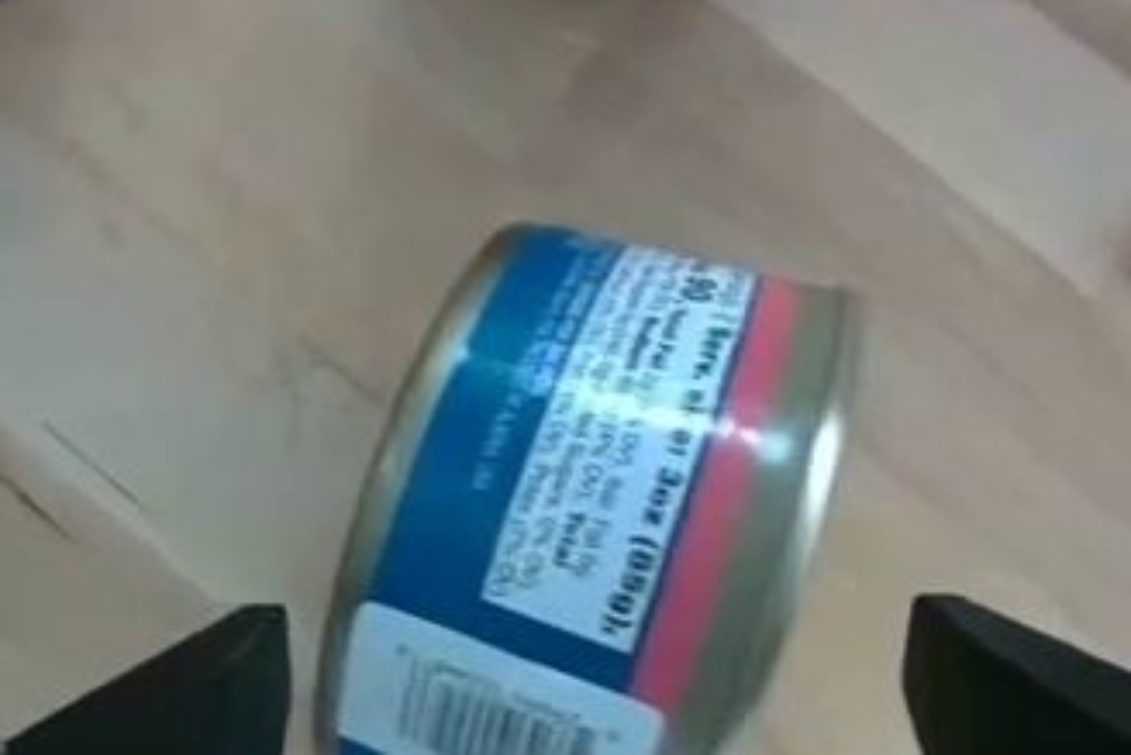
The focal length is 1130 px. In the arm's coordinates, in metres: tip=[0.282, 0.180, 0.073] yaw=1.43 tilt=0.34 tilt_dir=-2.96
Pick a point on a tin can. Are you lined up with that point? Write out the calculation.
Tin can: pixel (577, 563)
Going straight down, the gripper lands at: (628, 660)
Error right in the image: about -0.005 m
Error up in the image: about 0.009 m
Image right, in the arm's axes = (cos(yaw), sin(yaw)) = (cos(1.43), sin(1.43)) = (0.140, 0.990)
Image up, in the arm's axes = (-sin(yaw), cos(yaw)) = (-0.990, 0.140)
Move = error right * image right + error up * image up = -0.005 * (0.140, 0.990) + 0.009 * (-0.990, 0.140) = (-0.010, -0.004) m
Goal = tip + move = (0.282, 0.180) + (-0.010, -0.004) = (0.272, 0.176) m
Length of the move = sqrt((-0.010)^2 + (-0.004)^2) = 0.011 m
Lined up (within 0.02 m)? 0.011 < 0.02, so yes
